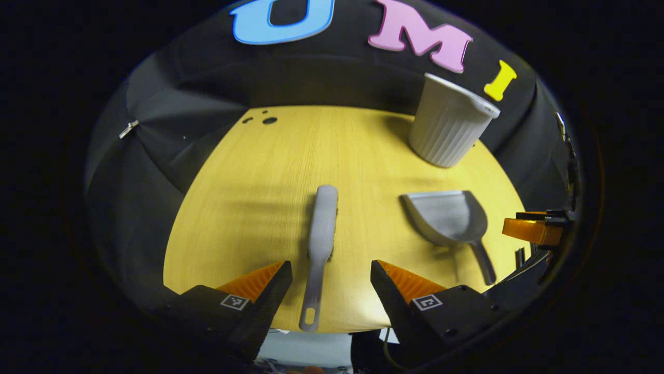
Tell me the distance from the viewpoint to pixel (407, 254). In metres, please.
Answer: Roughly 0.178 m from the viewpoint.
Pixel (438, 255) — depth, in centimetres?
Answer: Pixel (438, 255) sits about 17.4 cm away.
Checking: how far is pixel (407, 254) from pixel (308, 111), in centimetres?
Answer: Close to 40.3 cm.
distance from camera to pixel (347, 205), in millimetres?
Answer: About 216 mm.
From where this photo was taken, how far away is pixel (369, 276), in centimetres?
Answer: I'd estimate 16.3 cm.
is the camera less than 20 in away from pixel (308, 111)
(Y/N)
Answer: Y
